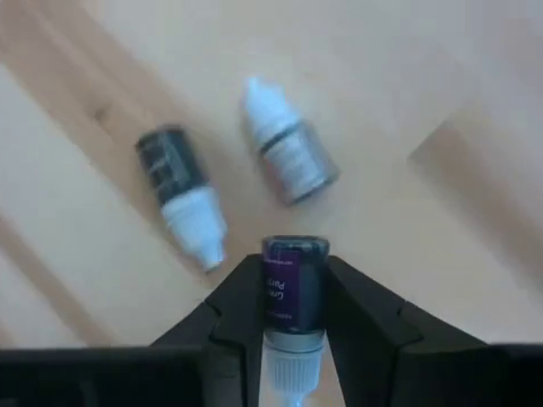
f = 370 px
Which way in the image would the small dark food coloring bottle at [179, 180] need to slide to cover the white cap at [272, 113], left or right?
[a] left [b] right
Answer: b
Mirror the photo across its vertical centre line. From the small dark food coloring bottle at [179, 180], which way is the white cap at [272, 113] now, right or left?
[a] left [b] right
Answer: a
In a coordinate system for this image where y increases upward, would the small dark food coloring bottle at [179, 180] get a higher y value than the white cap at [272, 113]?
[a] no [b] yes
Answer: a
